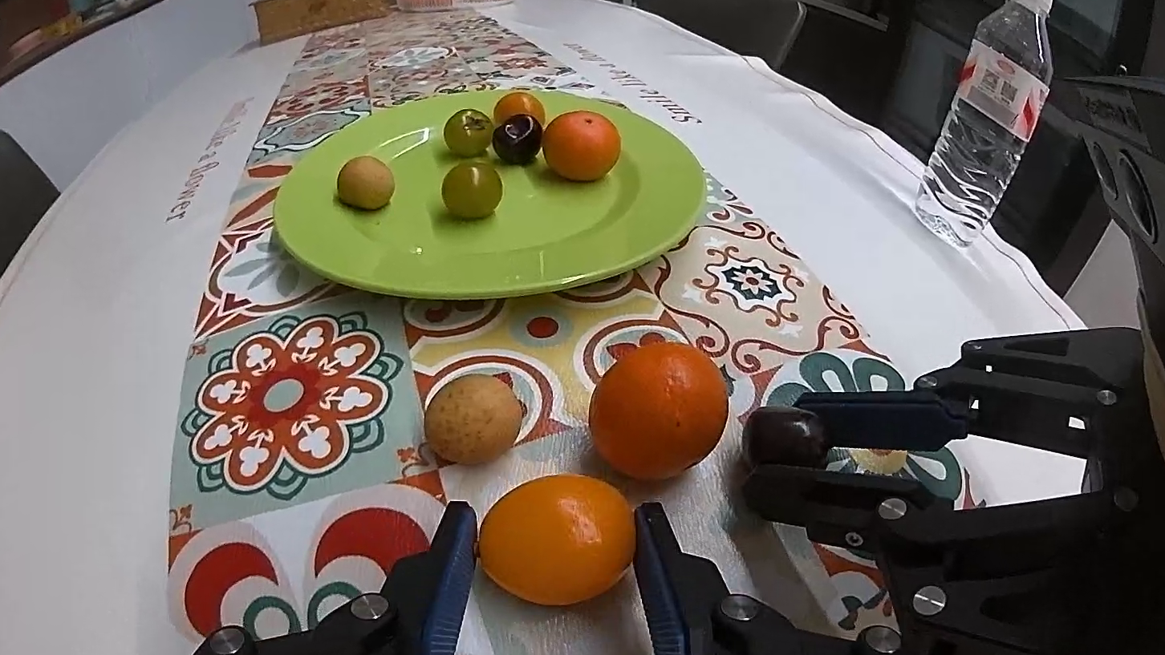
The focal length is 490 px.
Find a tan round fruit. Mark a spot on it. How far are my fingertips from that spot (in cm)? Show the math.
Where the fingertips would meet: at (552, 518), depth ≈ 13.1 cm
Tan round fruit: at (473, 422), depth ≈ 13.2 cm
Ahead = object depth - fingertip depth = 13.2 - 13.1 = 0.1 cm
Right of the fingertips ≈ -2.1 cm
Down from the fingertips ≈ -2.6 cm
Distance = sqrt(ahead^2 + right^2 + down^2) = sqrt(0.1^2 + (-2.1)^2 + (-2.6)^2) = 3.3 cm
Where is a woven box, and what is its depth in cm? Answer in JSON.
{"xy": [318, 10], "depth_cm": 61.2}
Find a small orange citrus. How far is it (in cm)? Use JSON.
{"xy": [556, 538], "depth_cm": 10.6}
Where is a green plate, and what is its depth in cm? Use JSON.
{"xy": [478, 253], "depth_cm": 19.9}
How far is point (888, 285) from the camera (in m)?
0.218
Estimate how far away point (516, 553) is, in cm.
10.6
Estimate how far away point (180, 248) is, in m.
0.217
